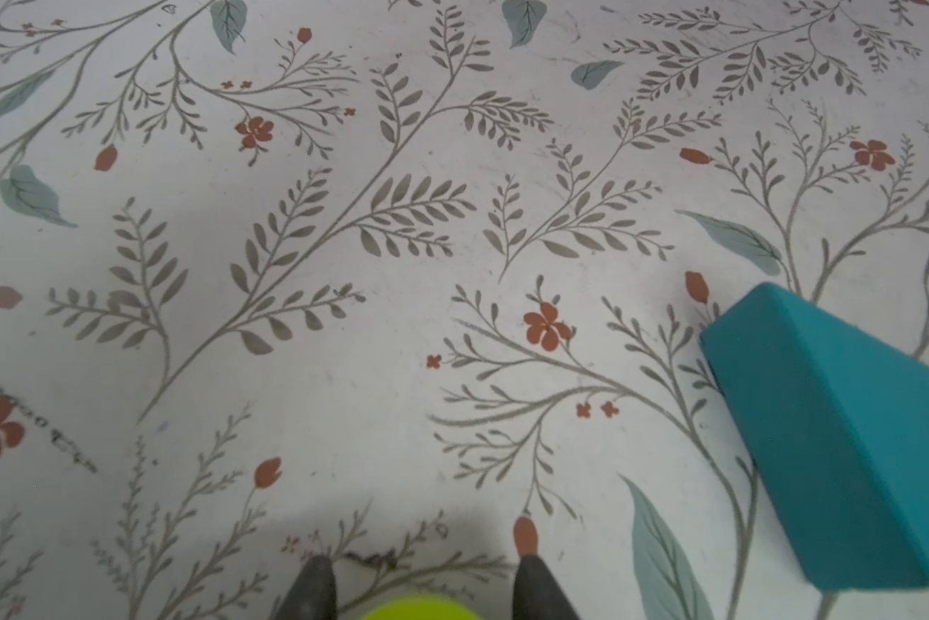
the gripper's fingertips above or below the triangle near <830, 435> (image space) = below
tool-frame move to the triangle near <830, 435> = right by 7.7 cm, up by 2.7 cm, forward by 0.9 cm
